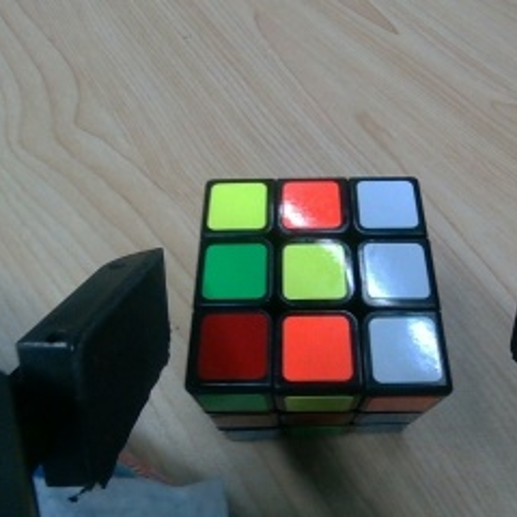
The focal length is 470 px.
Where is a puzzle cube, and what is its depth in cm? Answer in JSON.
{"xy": [319, 296], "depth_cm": 10.4}
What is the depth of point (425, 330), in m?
0.10
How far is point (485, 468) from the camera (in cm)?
13.9
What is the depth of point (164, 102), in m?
0.22
